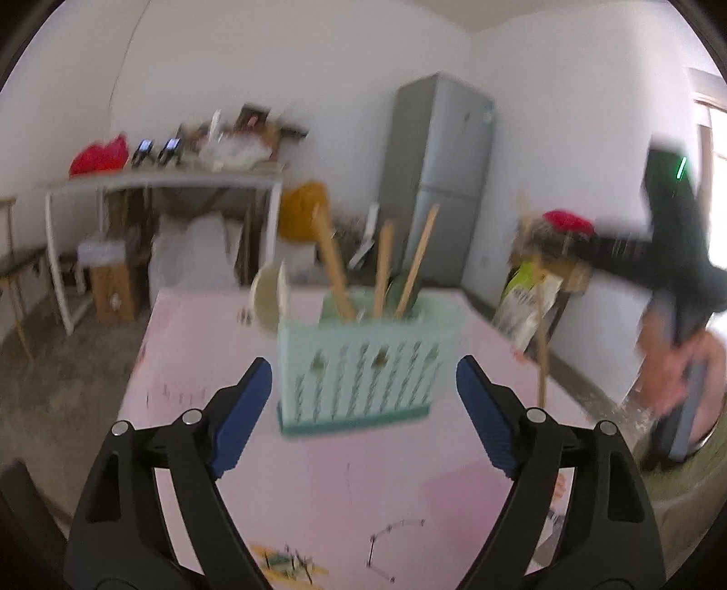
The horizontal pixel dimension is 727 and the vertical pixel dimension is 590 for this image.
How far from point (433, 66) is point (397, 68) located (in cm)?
38.6

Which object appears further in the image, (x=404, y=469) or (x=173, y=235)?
(x=173, y=235)

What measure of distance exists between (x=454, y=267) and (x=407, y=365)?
2041 mm

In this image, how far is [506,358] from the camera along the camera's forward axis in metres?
0.469

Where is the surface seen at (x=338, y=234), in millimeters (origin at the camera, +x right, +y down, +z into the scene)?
(-193, -398, 2006)

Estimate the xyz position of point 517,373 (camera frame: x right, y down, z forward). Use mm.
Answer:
(271, 151, 429)

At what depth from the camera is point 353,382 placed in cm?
25.8

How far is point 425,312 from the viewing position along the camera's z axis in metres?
0.309

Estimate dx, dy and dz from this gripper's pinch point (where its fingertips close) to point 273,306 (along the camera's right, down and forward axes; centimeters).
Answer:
(-7.9, -2.0, 10.3)

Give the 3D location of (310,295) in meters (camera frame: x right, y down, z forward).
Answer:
(-0.116, 0.014, 0.587)

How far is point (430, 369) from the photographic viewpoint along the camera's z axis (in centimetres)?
28.7

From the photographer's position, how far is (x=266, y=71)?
61.43 inches

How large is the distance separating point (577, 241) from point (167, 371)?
0.458m

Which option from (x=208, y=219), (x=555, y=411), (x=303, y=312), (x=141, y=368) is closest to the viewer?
(x=141, y=368)

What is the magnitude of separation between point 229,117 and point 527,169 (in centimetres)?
221.4

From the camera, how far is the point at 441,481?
0.230 metres

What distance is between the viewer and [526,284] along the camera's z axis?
1287mm

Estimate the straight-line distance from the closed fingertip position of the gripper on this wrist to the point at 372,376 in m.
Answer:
0.141

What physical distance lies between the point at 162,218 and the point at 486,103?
2.359 meters

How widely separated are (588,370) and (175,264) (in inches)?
94.02

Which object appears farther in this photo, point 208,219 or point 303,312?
point 208,219

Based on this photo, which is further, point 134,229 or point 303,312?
point 134,229

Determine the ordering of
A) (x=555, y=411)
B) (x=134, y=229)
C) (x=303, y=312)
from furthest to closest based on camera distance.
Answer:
(x=134, y=229) > (x=303, y=312) > (x=555, y=411)

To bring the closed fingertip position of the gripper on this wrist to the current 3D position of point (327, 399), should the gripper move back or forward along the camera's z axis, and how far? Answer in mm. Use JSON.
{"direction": "forward", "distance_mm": 126}

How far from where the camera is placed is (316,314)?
1.697 ft

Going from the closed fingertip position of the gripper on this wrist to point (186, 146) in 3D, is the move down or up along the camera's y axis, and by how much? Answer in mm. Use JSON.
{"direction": "up", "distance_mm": 695}

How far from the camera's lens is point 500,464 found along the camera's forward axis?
6.7 centimetres
